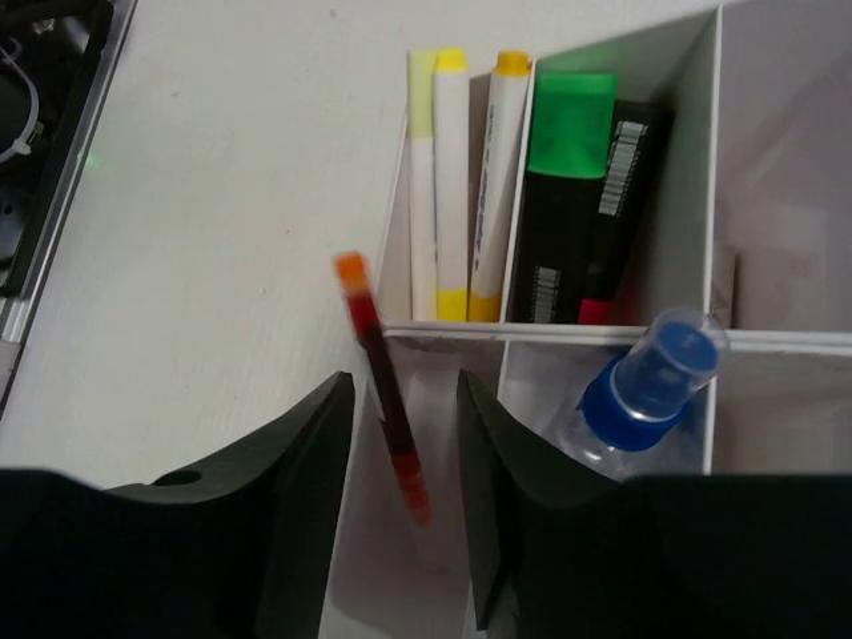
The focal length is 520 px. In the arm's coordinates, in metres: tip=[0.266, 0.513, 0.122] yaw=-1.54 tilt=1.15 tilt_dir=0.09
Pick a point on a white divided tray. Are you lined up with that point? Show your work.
White divided tray: pixel (750, 73)
Where the gripper would land, going straight down: (438, 416)
Gap right in the image: about 0.108 m
Gap up in the image: about 0.098 m
Image right, in the arm's axes = (cos(yaw), sin(yaw)) = (cos(-1.54), sin(-1.54)) = (0.031, -1.000)
Image up, in the arm's axes = (-sin(yaw), cos(yaw)) = (1.000, 0.031)
Move = gap right * image right + gap up * image up = 0.108 * (0.031, -1.000) + 0.098 * (1.000, 0.031) = (0.101, -0.105) m
New position = tip + move = (0.266, 0.513) + (0.101, -0.105) = (0.367, 0.408) m
Distance to move = sqrt(0.101^2 + (-0.105)^2) = 0.146 m
Lined up (within 0.02 m)? 0.146 >= 0.02, so no
